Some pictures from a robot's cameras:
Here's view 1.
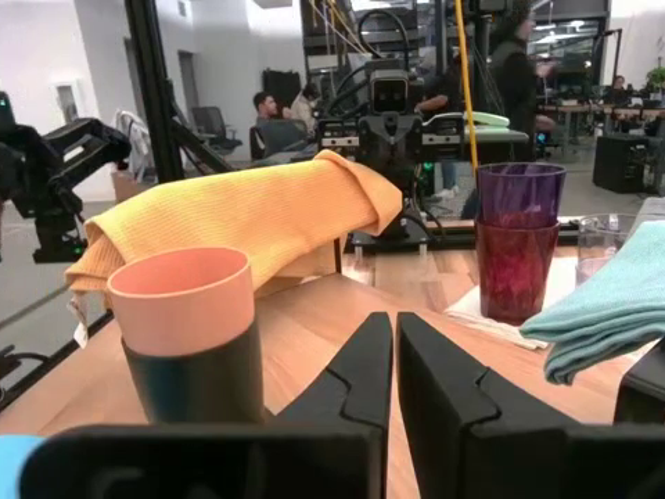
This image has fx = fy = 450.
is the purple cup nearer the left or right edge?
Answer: Right.
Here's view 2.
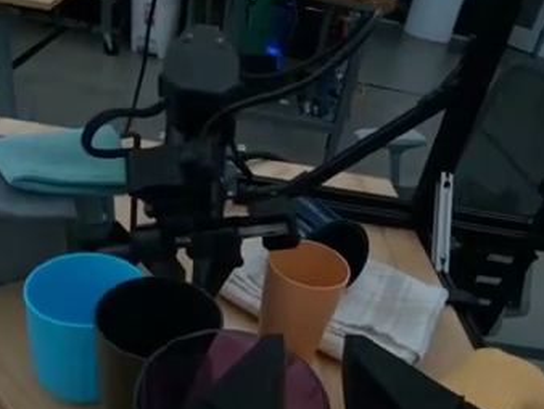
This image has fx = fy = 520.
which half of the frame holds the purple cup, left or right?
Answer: Left.
